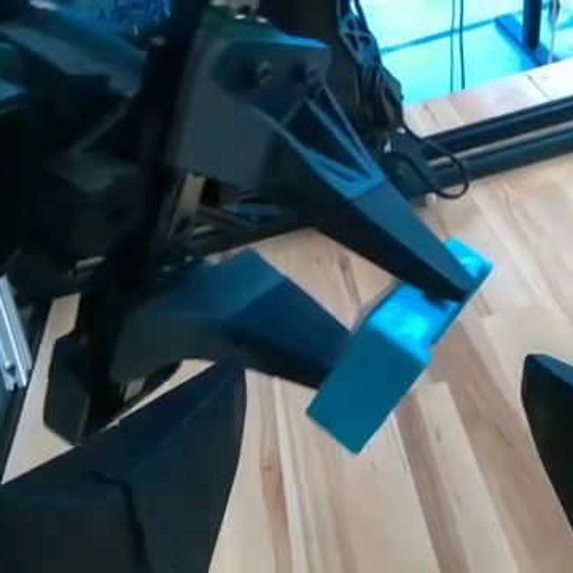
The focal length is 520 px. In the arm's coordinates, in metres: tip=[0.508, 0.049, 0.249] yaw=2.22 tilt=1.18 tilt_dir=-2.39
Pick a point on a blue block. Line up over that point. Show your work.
Blue block: pixel (395, 344)
Going straight down, the gripper lands at: (397, 377)
Error right in the picture: about 0.000 m
Error up in the picture: about 0.004 m
Picture right, in the arm's axes = (cos(yaw), sin(yaw)) = (cos(2.22), sin(2.22)) = (-0.605, 0.797)
Picture up, in the arm's axes = (-sin(yaw), cos(yaw)) = (-0.797, -0.605)
Move = error right * picture right + error up * picture up = 0.000 * (-0.605, 0.797) + 0.004 * (-0.797, -0.605) = (-0.003, -0.002) m
New position = tip + move = (0.508, 0.049) + (-0.003, -0.002) = (0.505, 0.047) m
Distance to move = sqrt((-0.003)^2 + (-0.002)^2) = 0.004 m
Lined up to begin with (within 0.02 m)? 0.004 < 0.02, so yes
